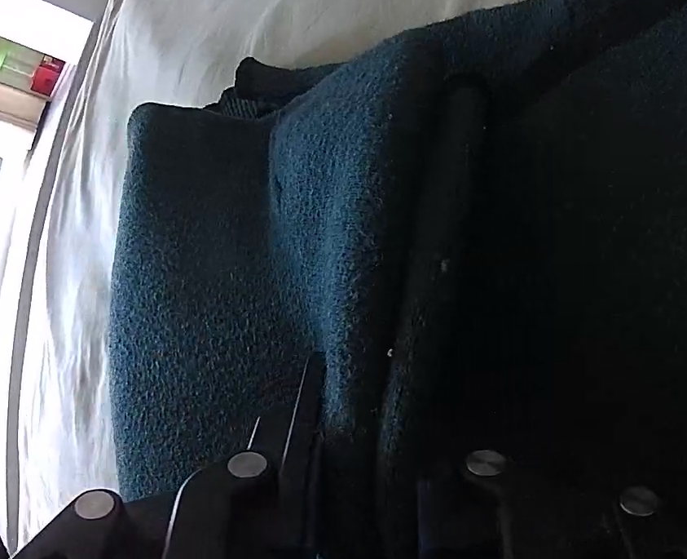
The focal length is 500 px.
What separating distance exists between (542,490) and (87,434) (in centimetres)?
40.9

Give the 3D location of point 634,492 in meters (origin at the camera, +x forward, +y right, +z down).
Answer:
(0.069, 0.048, 0.037)

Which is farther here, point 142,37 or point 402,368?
point 142,37

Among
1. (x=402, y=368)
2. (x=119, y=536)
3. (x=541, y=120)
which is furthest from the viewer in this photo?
(x=541, y=120)

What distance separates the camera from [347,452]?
0.095m

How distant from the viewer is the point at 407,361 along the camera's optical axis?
0.320ft

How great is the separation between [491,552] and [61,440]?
499 millimetres

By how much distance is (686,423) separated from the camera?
0.092 meters

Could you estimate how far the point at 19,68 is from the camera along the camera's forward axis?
201.8cm

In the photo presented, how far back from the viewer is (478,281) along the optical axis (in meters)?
0.129

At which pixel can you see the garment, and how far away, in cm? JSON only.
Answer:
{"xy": [662, 242], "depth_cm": 10.3}

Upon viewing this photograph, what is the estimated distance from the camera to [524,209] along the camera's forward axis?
0.126 m

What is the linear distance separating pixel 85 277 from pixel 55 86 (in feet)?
7.345

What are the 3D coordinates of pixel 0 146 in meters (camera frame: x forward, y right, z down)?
(2.154, -1.826, -0.657)

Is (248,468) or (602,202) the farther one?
(602,202)

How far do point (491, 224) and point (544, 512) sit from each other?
82 millimetres

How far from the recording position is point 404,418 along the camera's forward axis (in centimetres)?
9.4

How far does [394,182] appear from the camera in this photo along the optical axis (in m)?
0.108
